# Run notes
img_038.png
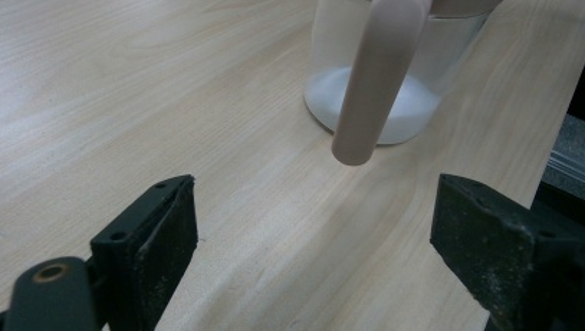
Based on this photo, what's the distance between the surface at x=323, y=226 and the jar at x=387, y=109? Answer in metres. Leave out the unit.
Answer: 0.061
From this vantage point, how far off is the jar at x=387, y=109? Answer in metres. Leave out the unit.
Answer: 0.115
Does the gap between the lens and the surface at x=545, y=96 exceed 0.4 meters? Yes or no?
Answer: no
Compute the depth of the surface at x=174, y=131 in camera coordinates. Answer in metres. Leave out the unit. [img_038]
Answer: 0.171
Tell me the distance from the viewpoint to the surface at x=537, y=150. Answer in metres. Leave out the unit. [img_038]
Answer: 0.188
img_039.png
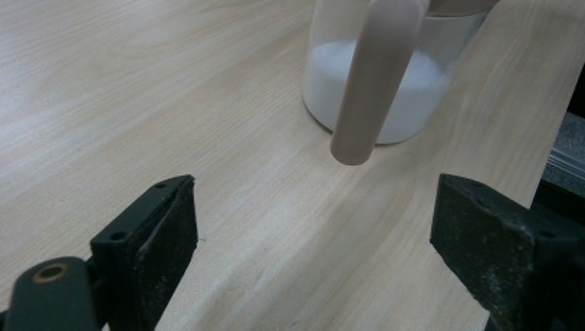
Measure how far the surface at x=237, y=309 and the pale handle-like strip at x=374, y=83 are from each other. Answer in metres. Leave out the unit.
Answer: 0.097
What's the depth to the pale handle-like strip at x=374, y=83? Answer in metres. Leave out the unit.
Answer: 0.106
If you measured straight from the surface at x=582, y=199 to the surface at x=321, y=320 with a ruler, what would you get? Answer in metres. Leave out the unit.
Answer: 0.335
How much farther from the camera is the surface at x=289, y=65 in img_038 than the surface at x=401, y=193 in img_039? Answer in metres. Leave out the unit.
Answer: 0.059
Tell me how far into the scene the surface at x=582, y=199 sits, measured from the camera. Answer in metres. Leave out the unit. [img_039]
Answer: 0.308
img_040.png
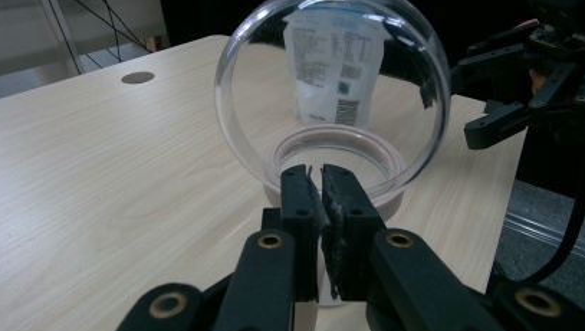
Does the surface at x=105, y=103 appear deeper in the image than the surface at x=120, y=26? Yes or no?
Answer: no
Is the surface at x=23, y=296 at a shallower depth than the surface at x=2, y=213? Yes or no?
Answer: yes
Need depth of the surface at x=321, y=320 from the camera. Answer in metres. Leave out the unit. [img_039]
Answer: 0.119
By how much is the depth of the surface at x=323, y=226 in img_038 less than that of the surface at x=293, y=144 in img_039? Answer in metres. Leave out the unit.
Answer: 0.028
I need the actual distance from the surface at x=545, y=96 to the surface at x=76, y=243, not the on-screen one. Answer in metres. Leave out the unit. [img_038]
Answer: 0.298
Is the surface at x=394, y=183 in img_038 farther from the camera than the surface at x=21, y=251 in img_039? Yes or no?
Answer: yes
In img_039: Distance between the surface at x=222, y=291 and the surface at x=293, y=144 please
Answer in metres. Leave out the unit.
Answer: 0.084
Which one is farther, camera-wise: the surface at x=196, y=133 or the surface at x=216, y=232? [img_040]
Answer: surface at x=196, y=133
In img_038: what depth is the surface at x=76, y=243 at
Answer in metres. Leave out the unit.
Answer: 0.128
